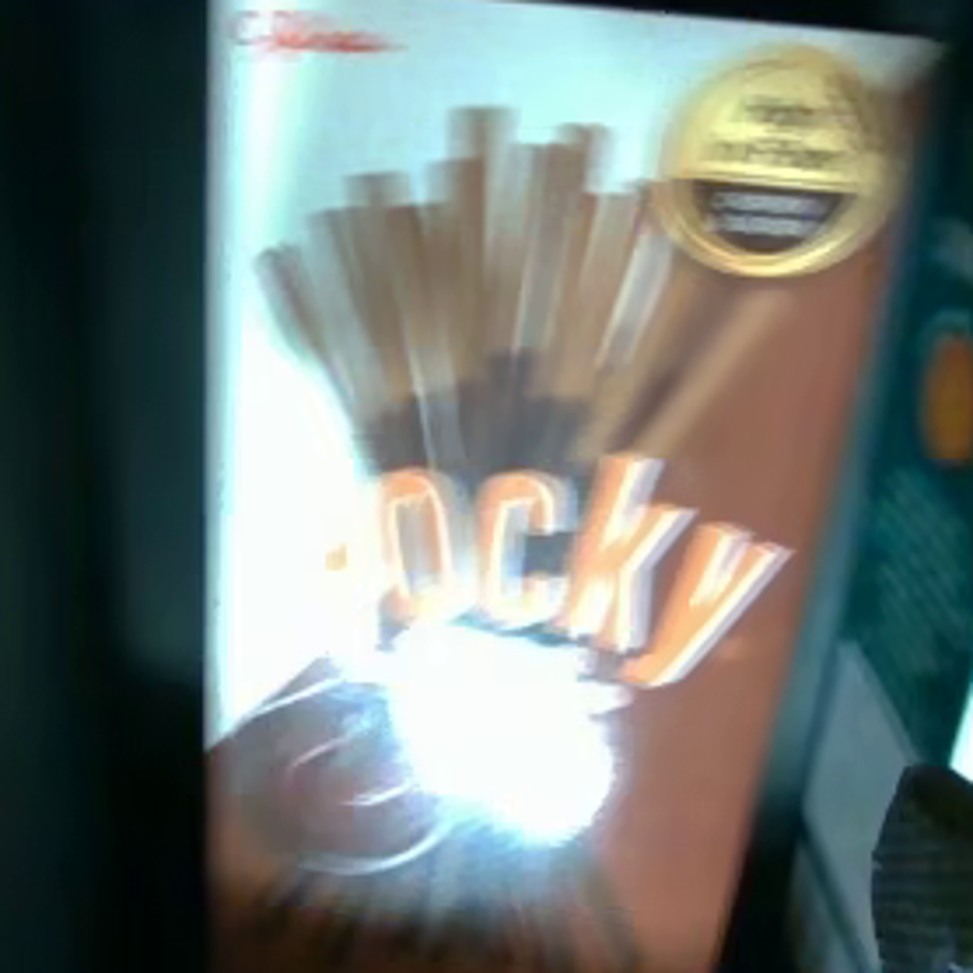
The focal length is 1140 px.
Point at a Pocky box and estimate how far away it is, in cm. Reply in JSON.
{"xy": [554, 222], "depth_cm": 12.9}
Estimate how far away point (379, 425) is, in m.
0.140
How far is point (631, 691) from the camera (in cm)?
15.1
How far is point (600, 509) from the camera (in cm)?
14.1
